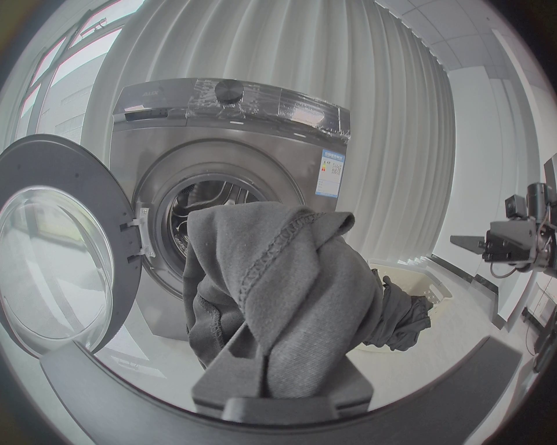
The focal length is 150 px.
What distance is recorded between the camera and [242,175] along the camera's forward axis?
12.44 inches

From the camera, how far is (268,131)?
287 millimetres

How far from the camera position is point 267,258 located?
6.3 cm

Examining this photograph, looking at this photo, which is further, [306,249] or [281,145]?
[281,145]

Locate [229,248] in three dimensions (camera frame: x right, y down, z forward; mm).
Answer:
(-23, 12, 69)

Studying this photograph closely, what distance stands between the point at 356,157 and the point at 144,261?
3.653 ft

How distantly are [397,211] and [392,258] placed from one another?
0.519 m

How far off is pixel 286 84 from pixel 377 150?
716mm

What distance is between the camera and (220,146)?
284 millimetres

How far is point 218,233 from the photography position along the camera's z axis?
0.075 meters

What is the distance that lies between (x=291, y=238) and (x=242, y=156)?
0.289 m

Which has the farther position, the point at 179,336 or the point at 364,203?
the point at 364,203

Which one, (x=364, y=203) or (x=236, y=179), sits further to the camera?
(x=364, y=203)

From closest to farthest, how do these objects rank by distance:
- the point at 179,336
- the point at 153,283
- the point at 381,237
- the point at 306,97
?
1. the point at 306,97
2. the point at 153,283
3. the point at 179,336
4. the point at 381,237

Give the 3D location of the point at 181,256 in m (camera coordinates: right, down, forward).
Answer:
(-0.288, 0.102, 0.396)

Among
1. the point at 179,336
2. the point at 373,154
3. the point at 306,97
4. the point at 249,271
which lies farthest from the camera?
the point at 373,154

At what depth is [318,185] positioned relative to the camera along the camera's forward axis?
0.350 m

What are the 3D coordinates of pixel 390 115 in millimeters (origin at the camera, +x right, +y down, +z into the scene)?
(781, -748, 754)

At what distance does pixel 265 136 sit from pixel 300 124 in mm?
83

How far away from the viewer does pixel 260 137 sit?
0.290 meters

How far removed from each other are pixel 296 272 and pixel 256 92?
36.1cm

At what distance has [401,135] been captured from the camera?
838 millimetres

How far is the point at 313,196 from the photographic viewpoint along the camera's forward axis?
0.356 m
